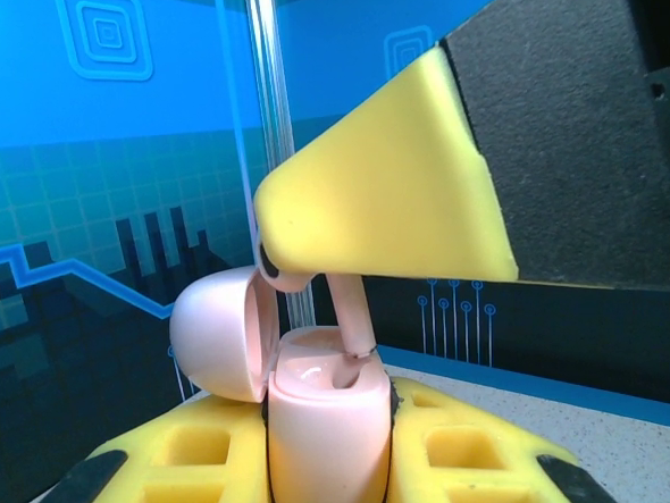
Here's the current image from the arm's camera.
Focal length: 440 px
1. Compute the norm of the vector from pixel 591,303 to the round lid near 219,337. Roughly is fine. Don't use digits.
Six hundred forty-four millimetres
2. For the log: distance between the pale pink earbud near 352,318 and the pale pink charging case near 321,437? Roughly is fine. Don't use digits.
Twenty-two millimetres
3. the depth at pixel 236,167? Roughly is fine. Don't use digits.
Seven hundred forty-seven millimetres
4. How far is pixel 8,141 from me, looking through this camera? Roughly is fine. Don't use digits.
Four hundred seventy-five millimetres
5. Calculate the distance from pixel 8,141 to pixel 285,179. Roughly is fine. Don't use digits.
Five hundred fifty-one millimetres
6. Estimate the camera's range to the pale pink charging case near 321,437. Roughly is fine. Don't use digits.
Sixty-three millimetres
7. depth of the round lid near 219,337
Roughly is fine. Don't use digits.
Sixty-six millimetres
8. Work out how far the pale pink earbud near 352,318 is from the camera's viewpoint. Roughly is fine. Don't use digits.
Eighty millimetres
